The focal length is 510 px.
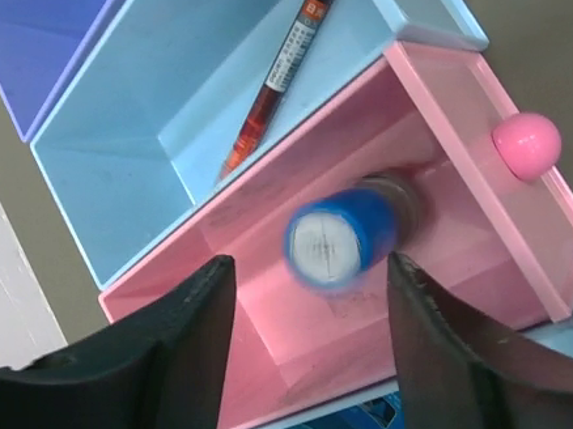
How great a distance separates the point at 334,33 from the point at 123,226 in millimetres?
126

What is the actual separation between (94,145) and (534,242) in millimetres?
198

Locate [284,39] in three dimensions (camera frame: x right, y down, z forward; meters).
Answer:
(-0.001, -0.075, 0.218)

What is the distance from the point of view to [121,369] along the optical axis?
71 mm

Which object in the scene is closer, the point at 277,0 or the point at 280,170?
the point at 280,170

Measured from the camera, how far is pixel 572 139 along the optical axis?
0.543ft

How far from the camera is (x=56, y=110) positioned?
213 millimetres

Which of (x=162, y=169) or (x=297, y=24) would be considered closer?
(x=297, y=24)

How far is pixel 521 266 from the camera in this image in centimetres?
11.5

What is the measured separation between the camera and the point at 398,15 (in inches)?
4.54

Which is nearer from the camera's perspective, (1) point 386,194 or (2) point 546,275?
(2) point 546,275

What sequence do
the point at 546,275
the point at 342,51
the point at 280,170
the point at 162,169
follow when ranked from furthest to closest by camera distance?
the point at 162,169, the point at 342,51, the point at 280,170, the point at 546,275

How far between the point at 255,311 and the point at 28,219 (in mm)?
222

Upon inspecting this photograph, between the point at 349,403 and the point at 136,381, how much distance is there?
0.340ft

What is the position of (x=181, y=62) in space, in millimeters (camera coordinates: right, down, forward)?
(-46, -67, 224)

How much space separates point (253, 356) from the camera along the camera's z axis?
0.847 feet

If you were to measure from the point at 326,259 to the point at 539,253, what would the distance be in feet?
0.211

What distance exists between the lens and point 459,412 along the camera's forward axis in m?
0.075

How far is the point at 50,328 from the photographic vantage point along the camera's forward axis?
39.4 cm

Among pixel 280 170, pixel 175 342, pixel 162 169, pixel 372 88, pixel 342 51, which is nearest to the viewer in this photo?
pixel 175 342

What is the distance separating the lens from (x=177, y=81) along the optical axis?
236 mm

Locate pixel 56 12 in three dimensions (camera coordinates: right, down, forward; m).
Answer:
(-0.112, -0.098, 0.249)

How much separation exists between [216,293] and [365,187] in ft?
0.273
